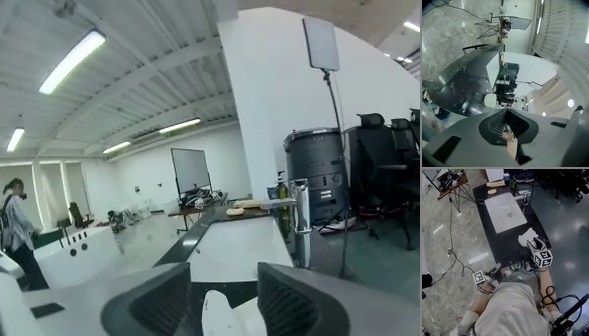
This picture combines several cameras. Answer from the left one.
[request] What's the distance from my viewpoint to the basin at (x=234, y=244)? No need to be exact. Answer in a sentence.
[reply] Relative to the camera, the basin at (x=234, y=244) sits at a depth of 0.5 meters.
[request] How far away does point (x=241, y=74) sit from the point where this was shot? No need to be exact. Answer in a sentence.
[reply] In camera coordinates, point (x=241, y=74) has a depth of 1.4 meters.
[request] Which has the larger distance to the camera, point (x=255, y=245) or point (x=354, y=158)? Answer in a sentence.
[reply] For point (x=255, y=245) versus point (x=354, y=158), the deeper object is point (x=354, y=158).
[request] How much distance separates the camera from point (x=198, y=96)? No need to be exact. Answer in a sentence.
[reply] The distance from the camera to point (x=198, y=96) comes out to 3.6 meters.
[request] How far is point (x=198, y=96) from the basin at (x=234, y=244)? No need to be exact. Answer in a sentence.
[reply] Going straight from point (x=198, y=96) to the basin at (x=234, y=244) covers 3.7 meters.
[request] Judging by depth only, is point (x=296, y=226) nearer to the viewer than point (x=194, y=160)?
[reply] yes
